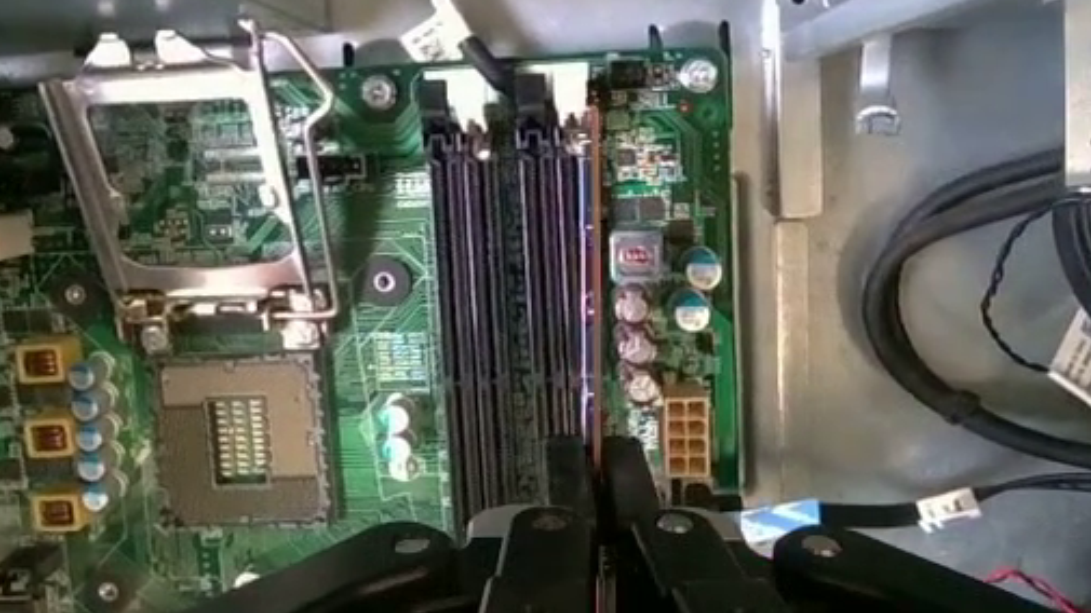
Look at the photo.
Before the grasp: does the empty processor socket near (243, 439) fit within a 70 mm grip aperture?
Yes
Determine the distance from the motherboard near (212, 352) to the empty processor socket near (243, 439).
The Euclidean distance from the motherboard near (212, 352) to the empty processor socket near (243, 439) measures 22 mm.
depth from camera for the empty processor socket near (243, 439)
The z-distance from the camera to the empty processor socket near (243, 439) is 203 mm.
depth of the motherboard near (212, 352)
The distance between the camera and the motherboard near (212, 352) comes out to 200 mm.
